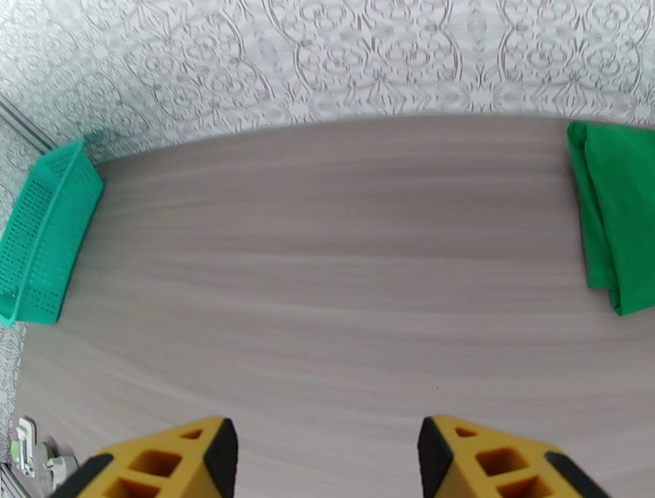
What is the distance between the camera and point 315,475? About 11.0 inches.
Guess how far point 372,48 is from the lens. About 14.4 inches.
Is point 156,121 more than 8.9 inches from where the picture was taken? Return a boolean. True
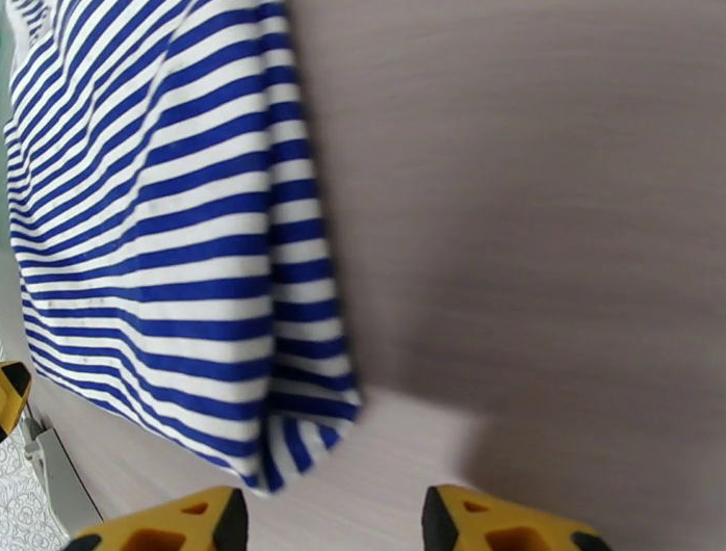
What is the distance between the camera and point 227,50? About 3.6 inches.
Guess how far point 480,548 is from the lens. About 2.4 inches.
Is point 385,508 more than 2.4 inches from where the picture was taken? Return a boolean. True
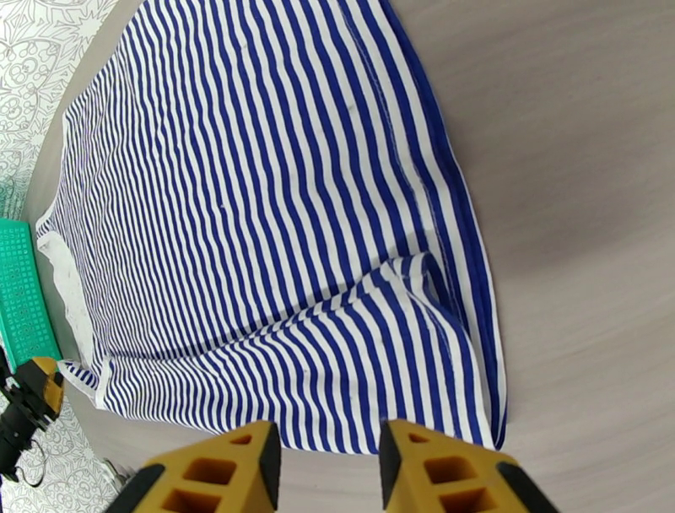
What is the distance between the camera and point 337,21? About 5.3 inches.
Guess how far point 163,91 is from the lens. About 7.7 inches.
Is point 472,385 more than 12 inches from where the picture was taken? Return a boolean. False
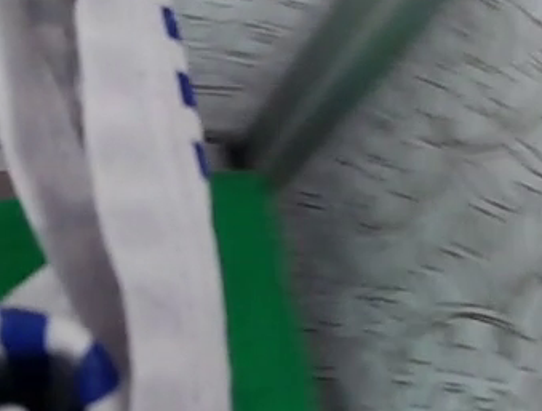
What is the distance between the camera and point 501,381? About 9.1 inches.
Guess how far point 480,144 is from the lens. About 9.3 inches.
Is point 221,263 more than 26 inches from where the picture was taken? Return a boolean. False
